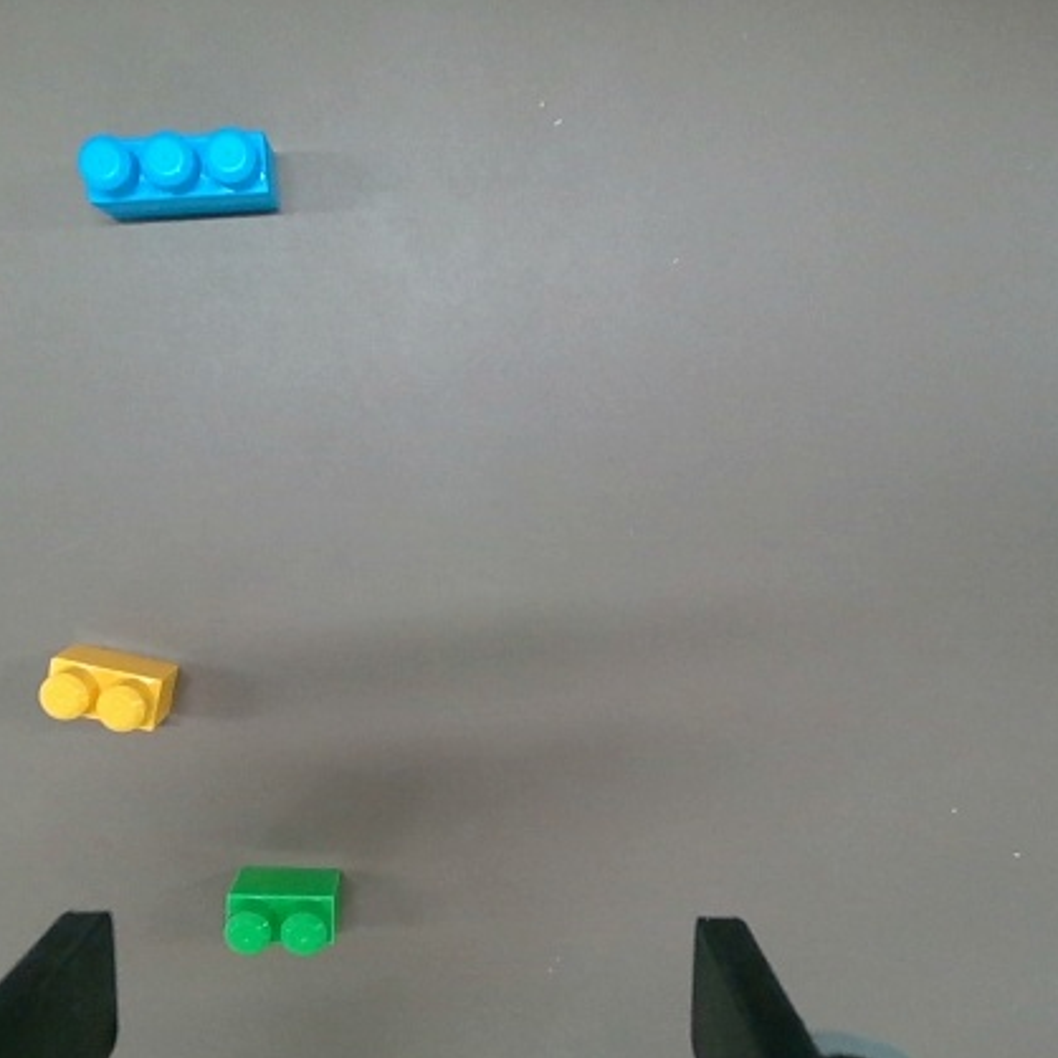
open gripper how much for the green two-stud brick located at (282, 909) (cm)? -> 6.6 cm
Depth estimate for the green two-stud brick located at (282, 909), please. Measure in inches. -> 22.4 in
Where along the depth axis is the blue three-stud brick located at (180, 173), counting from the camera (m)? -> 0.502 m
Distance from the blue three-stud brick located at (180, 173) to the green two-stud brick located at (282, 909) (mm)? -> 409 mm
